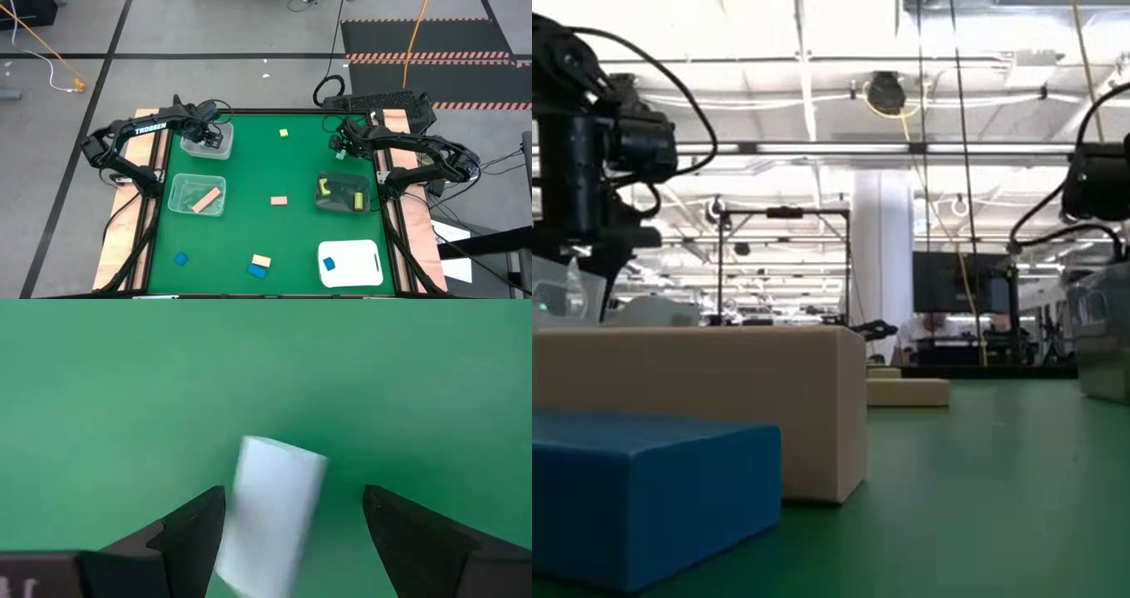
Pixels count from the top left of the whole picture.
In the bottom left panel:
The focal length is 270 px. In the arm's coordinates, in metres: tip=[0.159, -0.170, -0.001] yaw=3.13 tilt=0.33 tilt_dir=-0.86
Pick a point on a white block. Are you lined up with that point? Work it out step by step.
White block: pixel (274, 503)
Where the gripper would land: (293, 496)
Gap right in the image ≈ -0.006 m
Gap up in the image ≈ 0.000 m
Image right, in the arm's axes = (cos(yaw), sin(yaw)) = (cos(3.13), sin(3.13)) = (-1.000, 0.012)
Image up, in the arm's axes = (-sin(yaw), cos(yaw)) = (-0.012, -1.000)
Move = gap right * image right + gap up * image up = -0.006 * (-1.000, 0.012) + 0.000 * (-0.012, -1.000) = (0.006, 0.000) m
Target = tip + move = (0.159, -0.170) + (0.006, 0.000) = (0.165, -0.170) m
Length of the move = sqrt(0.006^2 + 0.000^2) = 0.006 m
Lined up (within 0.02 m)? 0.006 < 0.02, so yes
